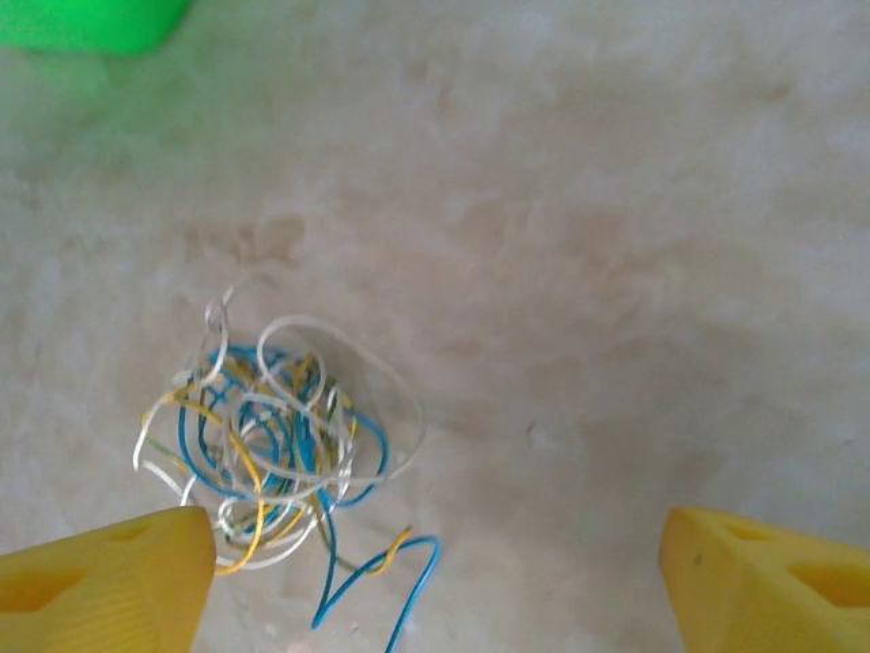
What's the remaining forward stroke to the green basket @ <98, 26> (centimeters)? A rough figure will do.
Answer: About 30 centimeters.
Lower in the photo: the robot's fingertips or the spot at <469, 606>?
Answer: The spot at <469, 606>.
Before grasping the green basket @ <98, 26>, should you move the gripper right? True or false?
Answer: False.
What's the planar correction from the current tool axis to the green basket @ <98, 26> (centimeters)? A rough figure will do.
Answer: Left: 20 centimeters and up: 10 centimeters.
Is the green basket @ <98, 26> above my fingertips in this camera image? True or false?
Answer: True.
